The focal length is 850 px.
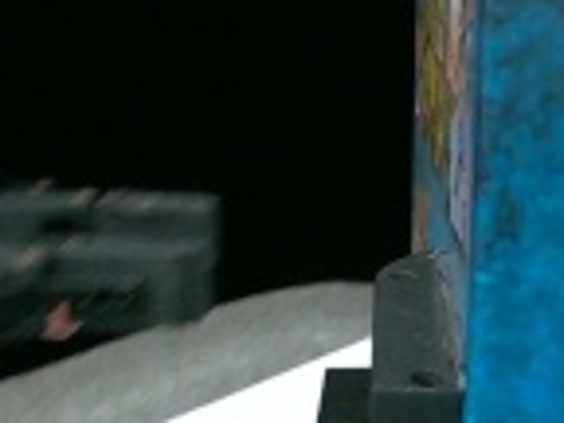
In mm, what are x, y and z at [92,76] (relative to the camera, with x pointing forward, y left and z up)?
(898, 183, 131)

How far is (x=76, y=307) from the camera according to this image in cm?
24.7

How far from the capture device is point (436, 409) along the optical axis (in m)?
0.079

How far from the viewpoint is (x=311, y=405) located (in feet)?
1.506

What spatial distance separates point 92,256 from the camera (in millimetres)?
242

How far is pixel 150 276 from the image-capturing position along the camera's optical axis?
24.2 centimetres

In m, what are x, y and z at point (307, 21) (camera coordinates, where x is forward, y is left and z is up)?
(0.960, -0.032, 0.205)

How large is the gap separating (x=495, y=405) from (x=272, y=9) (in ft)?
2.976

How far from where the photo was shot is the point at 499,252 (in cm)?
6.3

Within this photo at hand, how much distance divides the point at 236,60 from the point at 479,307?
2.953 feet

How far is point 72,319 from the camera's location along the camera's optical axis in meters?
0.248

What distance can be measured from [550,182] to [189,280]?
191 millimetres

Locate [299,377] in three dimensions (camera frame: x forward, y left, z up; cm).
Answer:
(48.2, -1.1, -9.5)

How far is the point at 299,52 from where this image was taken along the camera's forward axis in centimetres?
97.0

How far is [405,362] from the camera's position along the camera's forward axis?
0.086m
